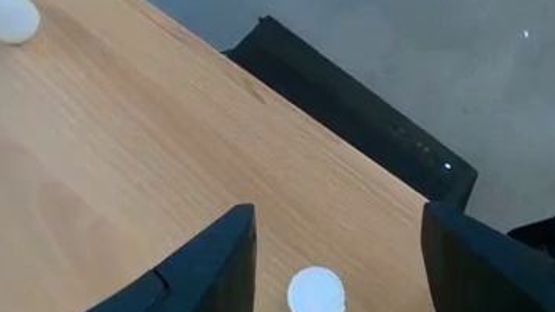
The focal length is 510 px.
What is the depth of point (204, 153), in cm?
31.7
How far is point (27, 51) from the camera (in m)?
0.338
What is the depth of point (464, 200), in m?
0.805
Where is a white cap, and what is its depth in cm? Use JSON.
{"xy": [314, 287], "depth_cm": 23.2}
